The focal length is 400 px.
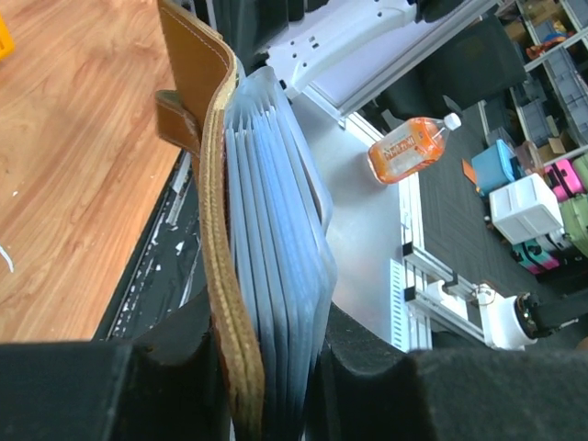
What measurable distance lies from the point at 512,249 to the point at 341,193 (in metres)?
3.83

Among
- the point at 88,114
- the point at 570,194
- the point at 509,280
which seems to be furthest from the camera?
the point at 570,194

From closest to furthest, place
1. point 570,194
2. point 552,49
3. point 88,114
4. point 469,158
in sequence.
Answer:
1. point 88,114
2. point 570,194
3. point 469,158
4. point 552,49

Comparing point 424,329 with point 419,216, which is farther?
point 419,216

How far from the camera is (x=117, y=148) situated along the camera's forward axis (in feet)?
1.66

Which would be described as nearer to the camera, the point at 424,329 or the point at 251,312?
the point at 251,312

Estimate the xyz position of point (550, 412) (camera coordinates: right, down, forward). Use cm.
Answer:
(2.1, 1.5, 3.3)

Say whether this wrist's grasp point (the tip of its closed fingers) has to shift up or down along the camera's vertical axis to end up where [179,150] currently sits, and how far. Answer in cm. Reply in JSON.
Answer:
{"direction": "up", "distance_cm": 12.3}

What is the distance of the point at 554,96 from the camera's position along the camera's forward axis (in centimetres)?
451.4

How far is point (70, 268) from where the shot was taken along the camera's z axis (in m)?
0.41

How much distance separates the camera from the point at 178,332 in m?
0.08

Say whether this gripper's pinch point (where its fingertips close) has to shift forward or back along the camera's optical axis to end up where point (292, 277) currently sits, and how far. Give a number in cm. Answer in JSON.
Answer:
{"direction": "back", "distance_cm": 8.2}

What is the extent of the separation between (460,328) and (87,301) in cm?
74.9

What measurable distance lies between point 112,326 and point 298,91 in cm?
36.7

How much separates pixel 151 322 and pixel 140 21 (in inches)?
18.93

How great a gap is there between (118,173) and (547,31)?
5933 millimetres

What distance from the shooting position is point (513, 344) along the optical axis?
2.987 feet

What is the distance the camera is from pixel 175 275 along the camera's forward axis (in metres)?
0.49

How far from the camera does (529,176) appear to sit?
3760 millimetres

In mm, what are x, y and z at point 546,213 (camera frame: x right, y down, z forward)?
(2214, -60, 3589)

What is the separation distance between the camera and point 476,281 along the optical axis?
124.10 inches

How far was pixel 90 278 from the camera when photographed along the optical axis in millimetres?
417

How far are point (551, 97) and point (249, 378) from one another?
5535 millimetres

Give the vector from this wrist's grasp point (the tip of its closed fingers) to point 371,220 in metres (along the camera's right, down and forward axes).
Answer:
(0.170, -0.021, 0.696)

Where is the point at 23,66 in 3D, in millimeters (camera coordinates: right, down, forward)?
(-329, -187, 461)

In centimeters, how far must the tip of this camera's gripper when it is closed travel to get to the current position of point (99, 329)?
33.6

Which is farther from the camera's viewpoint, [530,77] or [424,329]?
[530,77]
